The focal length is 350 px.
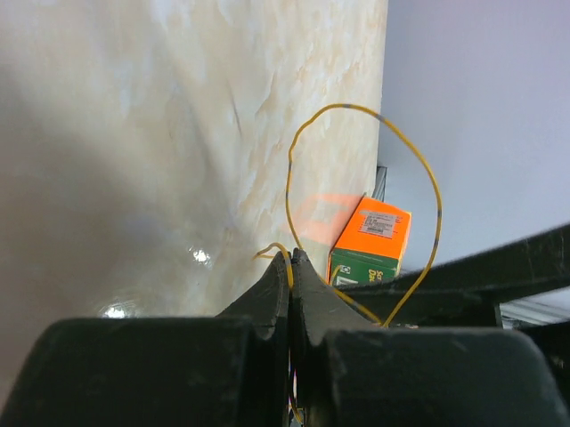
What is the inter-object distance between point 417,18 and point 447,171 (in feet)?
0.818

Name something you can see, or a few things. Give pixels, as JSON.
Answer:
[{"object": "thin yellow wire", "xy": [437, 194]}]

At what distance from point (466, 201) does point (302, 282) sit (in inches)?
23.44

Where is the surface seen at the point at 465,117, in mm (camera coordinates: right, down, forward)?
(254, -139, 500)

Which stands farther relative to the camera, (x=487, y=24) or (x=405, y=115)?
(x=405, y=115)

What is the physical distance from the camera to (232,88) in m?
0.141

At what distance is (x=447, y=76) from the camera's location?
467mm

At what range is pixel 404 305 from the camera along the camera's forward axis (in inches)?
6.27

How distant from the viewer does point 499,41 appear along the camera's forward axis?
1.370 ft

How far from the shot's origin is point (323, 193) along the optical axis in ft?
0.968

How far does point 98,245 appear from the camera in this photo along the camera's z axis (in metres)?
0.096

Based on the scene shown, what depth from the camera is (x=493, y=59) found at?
1.419 ft

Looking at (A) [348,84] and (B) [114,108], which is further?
(A) [348,84]

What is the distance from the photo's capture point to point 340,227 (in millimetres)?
383

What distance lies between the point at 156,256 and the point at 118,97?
5.3cm

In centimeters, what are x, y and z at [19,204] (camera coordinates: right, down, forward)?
(-5.9, -0.2, 7.5)

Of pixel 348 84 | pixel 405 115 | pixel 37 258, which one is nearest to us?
pixel 37 258

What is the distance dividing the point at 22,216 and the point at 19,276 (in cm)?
1.4
